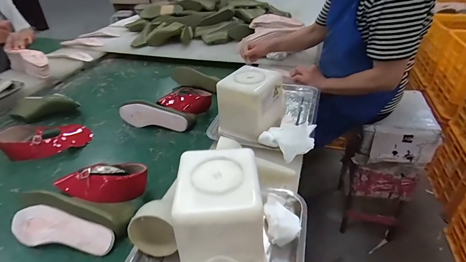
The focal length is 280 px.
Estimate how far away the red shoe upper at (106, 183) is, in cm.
65.6
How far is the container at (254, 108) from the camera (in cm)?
79.4
